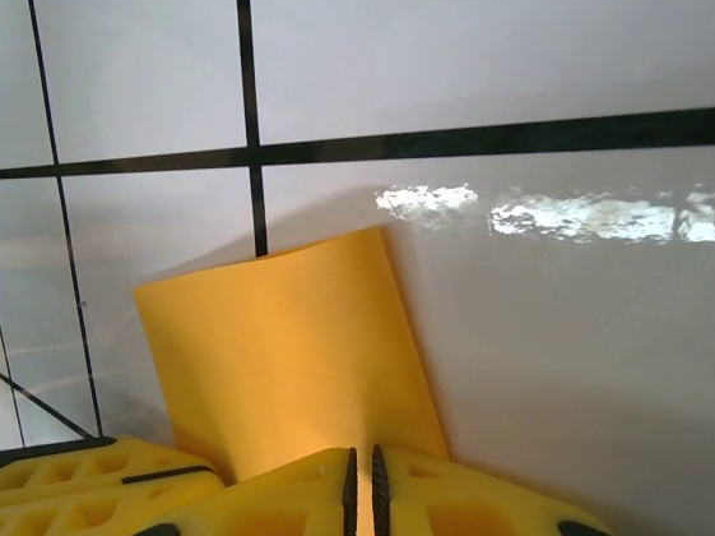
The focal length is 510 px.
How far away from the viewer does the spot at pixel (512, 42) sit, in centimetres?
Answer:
approx. 6.6 cm
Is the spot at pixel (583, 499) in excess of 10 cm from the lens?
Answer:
no
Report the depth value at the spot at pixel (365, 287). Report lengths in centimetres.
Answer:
approx. 8.6 cm
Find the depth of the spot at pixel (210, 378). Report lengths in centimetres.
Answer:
approx. 12.4 cm
